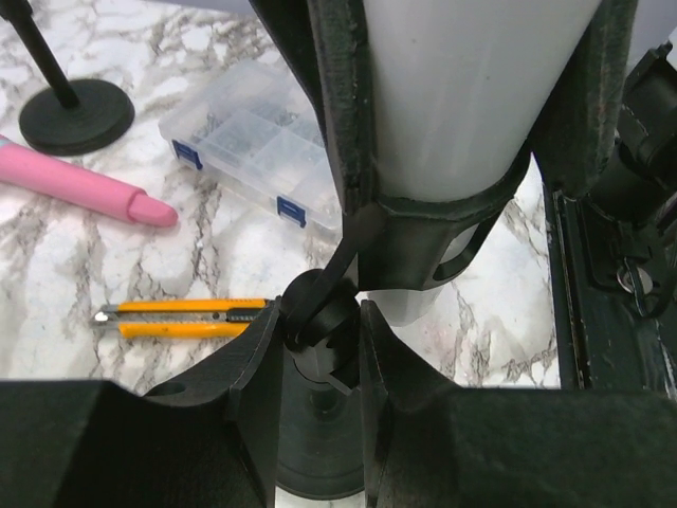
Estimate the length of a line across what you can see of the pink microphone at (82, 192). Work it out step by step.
True size ≈ 3.2 cm
Edges: (78, 205), (91, 171)
Size in the image = √((91 - 78)² + (205 - 171)²) = 36 px
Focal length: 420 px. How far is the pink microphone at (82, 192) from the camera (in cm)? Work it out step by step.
Depth = focal length · true size / size in the image = 420 · 3.2 / 36 = 37.3 cm
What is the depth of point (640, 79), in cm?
30.8
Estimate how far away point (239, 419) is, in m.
0.069
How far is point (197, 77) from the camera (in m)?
0.490
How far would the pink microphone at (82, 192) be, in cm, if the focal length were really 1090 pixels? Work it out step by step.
Depth = focal length · true size / size in the image = 1090 · 3.2 / 36 = 96.9 cm
